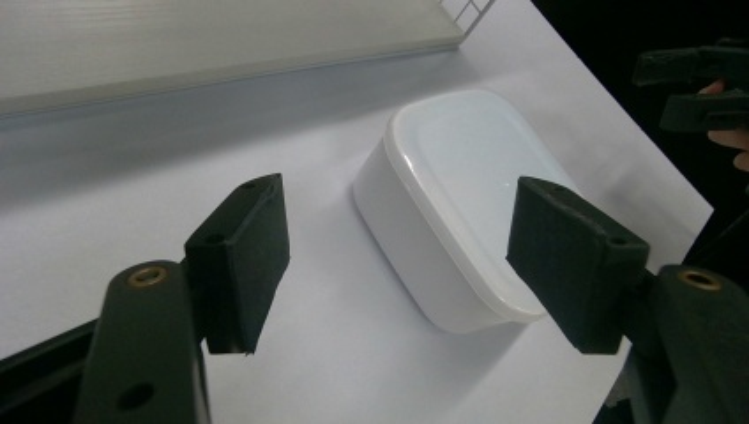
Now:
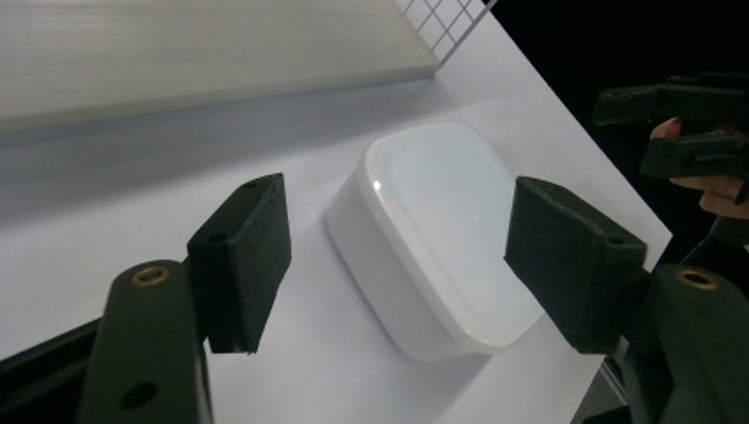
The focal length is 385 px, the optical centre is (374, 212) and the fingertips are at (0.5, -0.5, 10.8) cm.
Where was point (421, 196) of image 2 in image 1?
[451, 166]
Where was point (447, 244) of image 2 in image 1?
[480, 214]
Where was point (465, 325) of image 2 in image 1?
[500, 294]
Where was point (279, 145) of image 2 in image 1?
[303, 120]
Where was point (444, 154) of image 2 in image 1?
[473, 122]
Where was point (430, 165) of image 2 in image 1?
[459, 133]
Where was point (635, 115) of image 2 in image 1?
[675, 76]
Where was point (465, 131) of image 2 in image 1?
[493, 99]
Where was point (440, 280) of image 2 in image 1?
[473, 248]
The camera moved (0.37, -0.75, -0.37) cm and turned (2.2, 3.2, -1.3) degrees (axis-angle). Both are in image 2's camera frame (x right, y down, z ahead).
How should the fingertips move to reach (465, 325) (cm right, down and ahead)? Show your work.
Same point in image 1: (500, 294)
Lens distortion: small
Without the rotation = (500, 294) rotated by (-2.2, -3.2, 1.3) degrees = (476, 311)
Parallax in y = 311 - 325 = -14 px
Pixels from centre = 311 - 212 = 99 px
Depth = (focal length * move down - pixels from centre * move ahead) / parallax = (385 * (-0.75) - 99 * (-0.37)) / (-14) = (-288.75 - (-36.63)) / (-14) = -252.12 / (-14) = 18.0 cm
Right of the camera = (x - centre x) * depth / focal length = (465 - 374) * 18.0 / 385 = 4.3 cm
Down from the camera = (y - centre y) * depth / focal length = (325 - 212) * 18.0 / 385 = 5.3 cm
From the fingertips = (right, down, depth) - fingertips = (4.3, 5.3, 18.0) - (0.5, -0.5, 10.8) = (3.8, 5.8, 7.2) cm
Is that point where the fingertips would close? no
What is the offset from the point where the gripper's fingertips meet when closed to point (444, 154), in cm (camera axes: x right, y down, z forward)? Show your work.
Same point in image 1: (473, 122)
Lens distortion: small
Without the rotation = (473, 122) rotated by (-2.2, -3.2, 1.3) degrees = (451, 140)
Parallax in y = 140 - 154 = -14 px
Pixels from centre = 140 - 212 = -72 px
Depth = (focal length * move down - pixels from centre * move ahead) / parallax = (385 * (-0.75) - (-72) * (-0.37)) / (-14) = (-288.75 - 26.64) / (-14) = -315.39 / (-14) = 22.5 cm
Right of the camera = (x - centre x) * depth / focal length = (444 - 374) * 22.5 / 385 = 4.1 cm
Down from the camera = (y - centre y) * depth / focal length = (154 - 212) * 22.5 / 385 = -3.4 cm
From the fingertips = (right, down, depth) - fingertips = (4.1, -3.4, 22.5) - (0.5, -0.5, 10.8) = (3.6, -2.9, 11.7) cm
Is that point where the fingertips would close? no
